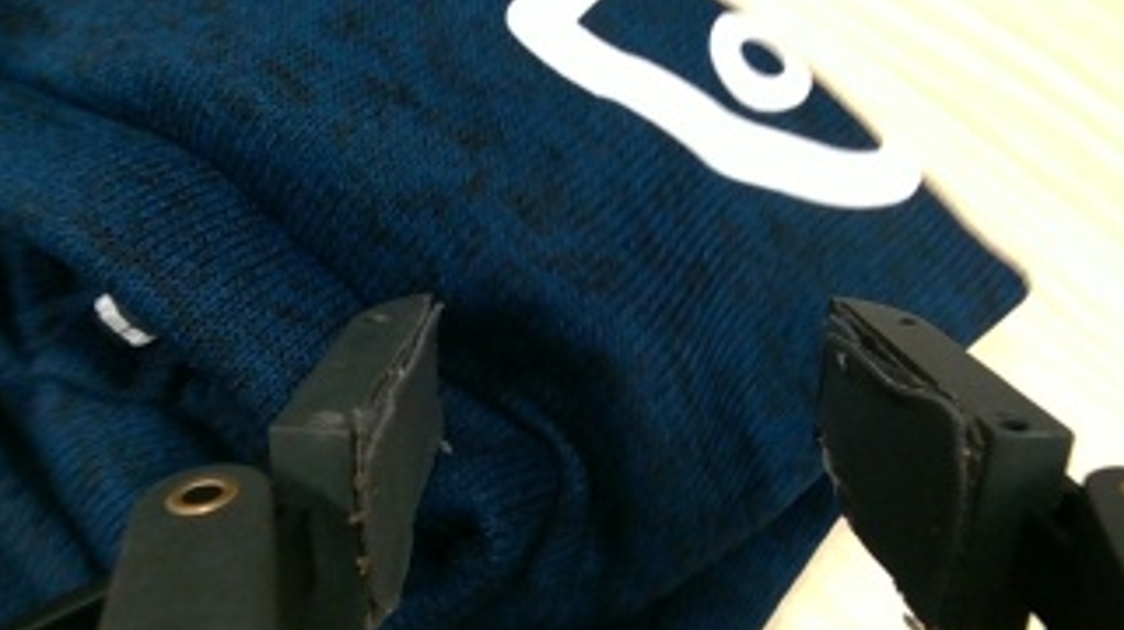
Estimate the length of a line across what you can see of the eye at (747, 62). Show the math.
Actual size ~ 2.5 cm
Edges: (712, 31), (796, 105)
Size in the image = sqrt((796 - 712)**2 + (105 - 31)**2) = 112 px
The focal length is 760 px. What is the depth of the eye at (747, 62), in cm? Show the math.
Depth = focal length * actual size / size in the image = 760 * 2.5 / 112 = 17.0 cm
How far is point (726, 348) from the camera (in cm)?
12.0
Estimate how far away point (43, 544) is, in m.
0.109
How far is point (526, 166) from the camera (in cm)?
13.2
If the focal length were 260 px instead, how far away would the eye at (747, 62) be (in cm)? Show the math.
Depth = focal length * actual size / size in the image = 260 * 2.5 / 112 = 5.8 cm
